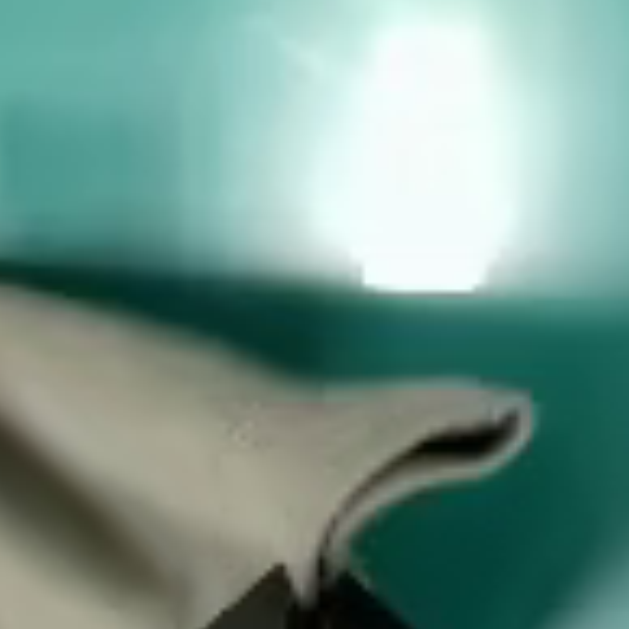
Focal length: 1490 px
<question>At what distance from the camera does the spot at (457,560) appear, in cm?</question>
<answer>23.1 cm</answer>
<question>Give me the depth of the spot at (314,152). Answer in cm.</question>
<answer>23.1 cm</answer>
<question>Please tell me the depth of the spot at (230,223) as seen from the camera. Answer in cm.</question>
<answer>23.8 cm</answer>
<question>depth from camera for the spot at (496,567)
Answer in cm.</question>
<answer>22.9 cm</answer>
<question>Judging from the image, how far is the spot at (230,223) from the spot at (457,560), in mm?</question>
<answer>64 mm</answer>
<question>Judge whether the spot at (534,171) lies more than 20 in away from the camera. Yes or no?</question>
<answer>no</answer>
